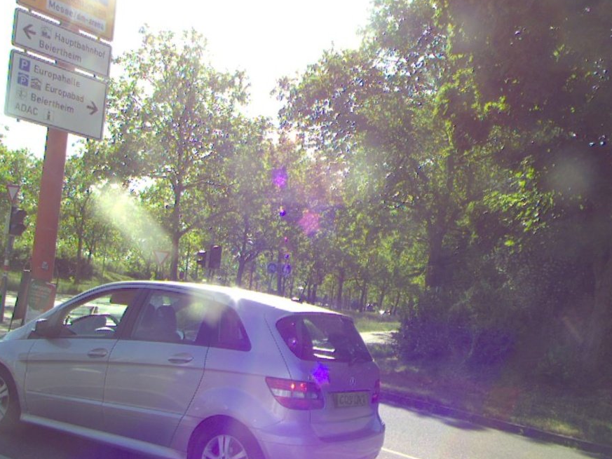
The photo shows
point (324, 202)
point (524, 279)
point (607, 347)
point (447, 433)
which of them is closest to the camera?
point (447, 433)

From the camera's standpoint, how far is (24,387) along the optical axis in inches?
240

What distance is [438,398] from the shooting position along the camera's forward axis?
42.1ft

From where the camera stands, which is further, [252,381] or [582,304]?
[582,304]

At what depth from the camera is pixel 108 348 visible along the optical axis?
5.72 metres

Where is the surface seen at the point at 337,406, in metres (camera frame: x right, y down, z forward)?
(0.24, 1.30, 5.17)

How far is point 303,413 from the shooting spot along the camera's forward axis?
15.8ft

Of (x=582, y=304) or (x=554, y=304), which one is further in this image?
(x=554, y=304)

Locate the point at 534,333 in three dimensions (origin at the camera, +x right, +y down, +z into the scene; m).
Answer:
(5.16, 2.29, 15.62)

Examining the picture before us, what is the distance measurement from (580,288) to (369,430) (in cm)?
1208

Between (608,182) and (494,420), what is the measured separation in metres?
4.34

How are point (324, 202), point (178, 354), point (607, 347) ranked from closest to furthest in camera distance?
point (178, 354), point (607, 347), point (324, 202)

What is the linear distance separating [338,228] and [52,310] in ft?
82.4

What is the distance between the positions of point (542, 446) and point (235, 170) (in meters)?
25.2

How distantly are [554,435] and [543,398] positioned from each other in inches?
106

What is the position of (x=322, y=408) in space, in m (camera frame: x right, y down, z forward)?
(0.13, 1.27, 5.01)

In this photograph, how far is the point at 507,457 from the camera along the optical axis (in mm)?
8947

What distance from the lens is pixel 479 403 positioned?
12.8m

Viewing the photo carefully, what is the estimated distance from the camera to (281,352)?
4.98 metres

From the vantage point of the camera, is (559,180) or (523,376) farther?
(523,376)

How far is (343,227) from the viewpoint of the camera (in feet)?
101

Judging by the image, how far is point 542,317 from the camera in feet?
53.8

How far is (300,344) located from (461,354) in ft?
40.5
